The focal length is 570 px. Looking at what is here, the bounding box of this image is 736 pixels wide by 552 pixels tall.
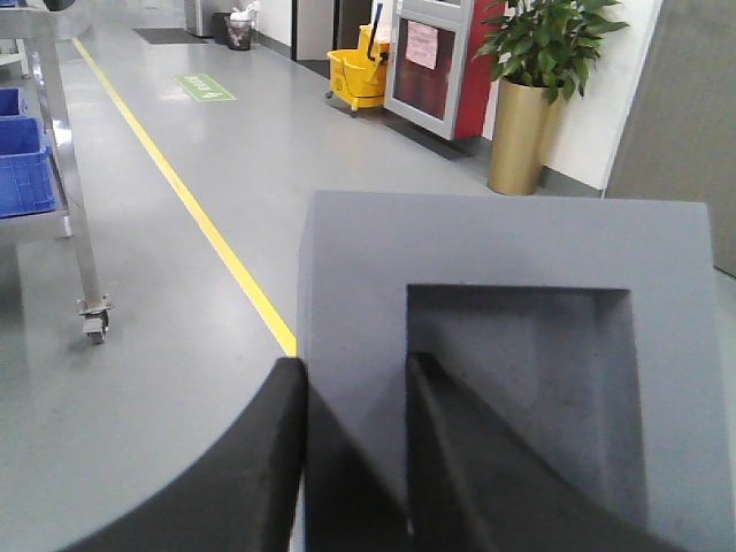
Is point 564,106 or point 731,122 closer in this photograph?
point 731,122

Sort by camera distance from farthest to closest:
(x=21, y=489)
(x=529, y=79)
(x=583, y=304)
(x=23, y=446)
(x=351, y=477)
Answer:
(x=529, y=79)
(x=23, y=446)
(x=21, y=489)
(x=583, y=304)
(x=351, y=477)

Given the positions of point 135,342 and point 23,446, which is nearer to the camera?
point 23,446

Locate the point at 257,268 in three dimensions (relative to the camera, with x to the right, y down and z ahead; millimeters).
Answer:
(-356, 64, 2044)

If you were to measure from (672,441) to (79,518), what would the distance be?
1.311m

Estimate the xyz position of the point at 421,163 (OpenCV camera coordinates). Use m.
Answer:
(0.362, -0.479, 3.118)

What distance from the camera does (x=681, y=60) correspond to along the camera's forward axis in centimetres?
221.6

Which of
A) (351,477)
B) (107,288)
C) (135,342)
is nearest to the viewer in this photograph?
(351,477)

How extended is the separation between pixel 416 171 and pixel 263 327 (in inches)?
60.68

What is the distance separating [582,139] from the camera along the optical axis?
266.5 cm

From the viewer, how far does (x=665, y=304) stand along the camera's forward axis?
0.413 ft

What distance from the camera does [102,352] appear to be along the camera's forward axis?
1.596 meters

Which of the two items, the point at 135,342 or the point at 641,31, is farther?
the point at 641,31

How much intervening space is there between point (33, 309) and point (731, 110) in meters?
2.484

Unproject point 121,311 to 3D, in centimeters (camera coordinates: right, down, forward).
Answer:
(-72.8, 18.7, 177.1)

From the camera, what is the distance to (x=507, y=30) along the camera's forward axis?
2.542 metres

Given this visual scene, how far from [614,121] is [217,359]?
6.511ft

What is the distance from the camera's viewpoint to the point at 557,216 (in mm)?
126

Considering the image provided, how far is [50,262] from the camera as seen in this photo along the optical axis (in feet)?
6.511

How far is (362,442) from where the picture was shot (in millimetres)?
113

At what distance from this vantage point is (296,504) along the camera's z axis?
0.107m

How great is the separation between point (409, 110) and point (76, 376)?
2495 mm

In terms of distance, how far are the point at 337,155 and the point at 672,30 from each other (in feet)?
5.397
